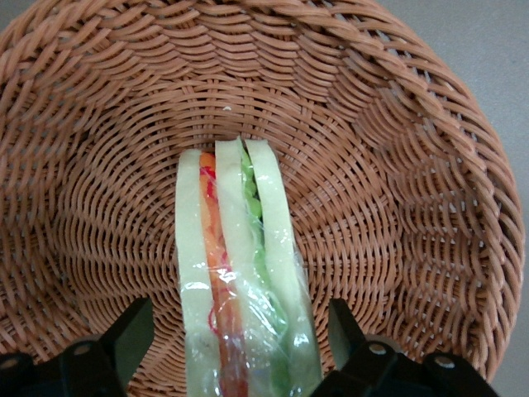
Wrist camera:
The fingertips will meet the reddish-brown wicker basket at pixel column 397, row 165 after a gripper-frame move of 8.0 centimeters right, 7.0 centimeters up and 1.4 centimeters forward.
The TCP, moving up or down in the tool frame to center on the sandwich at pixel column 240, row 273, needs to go 3.1 centimeters up.
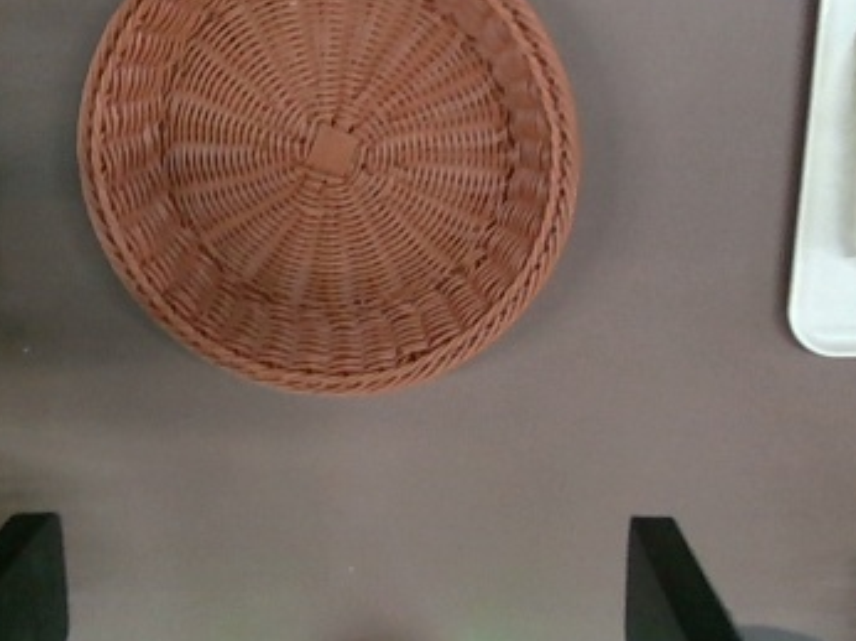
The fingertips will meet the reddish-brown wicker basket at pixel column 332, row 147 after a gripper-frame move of 4.3 centimeters left, 2.6 centimeters up and 44.6 centimeters forward.
